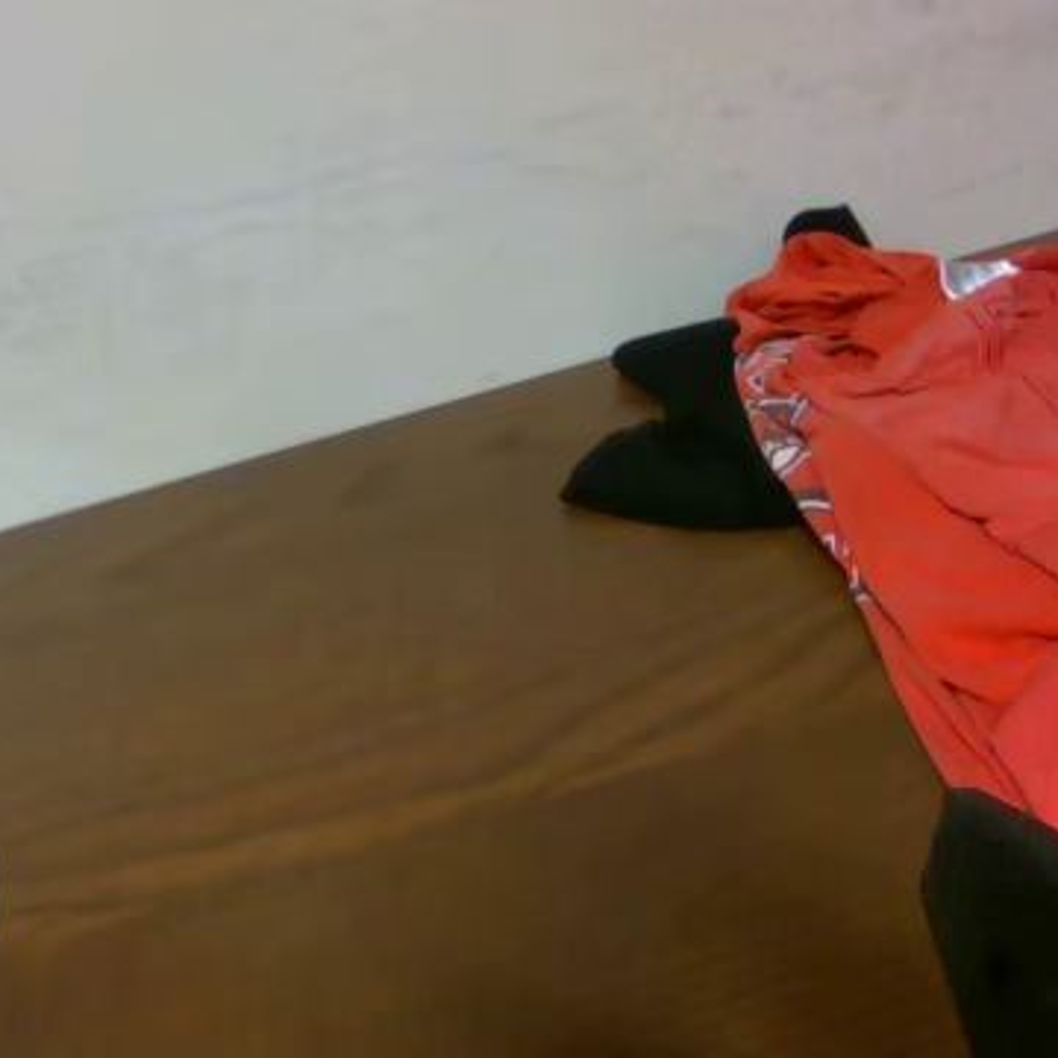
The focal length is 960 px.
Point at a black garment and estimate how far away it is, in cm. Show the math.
Location: (677, 442)
Opposite edges: (564, 483), (748, 420)
Apparent size = √((748 - 564)² + (483 - 420)²) = 194 px
True size ≈ 9.5 cm
Distance from the camera = focal length · true size / apparent size = 960 · 9.5 / 194 = 47.0 cm
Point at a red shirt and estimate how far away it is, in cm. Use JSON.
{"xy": [1047, 589], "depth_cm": 32.0}
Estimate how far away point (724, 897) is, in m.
0.27
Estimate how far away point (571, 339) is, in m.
0.62
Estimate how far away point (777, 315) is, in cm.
51.8
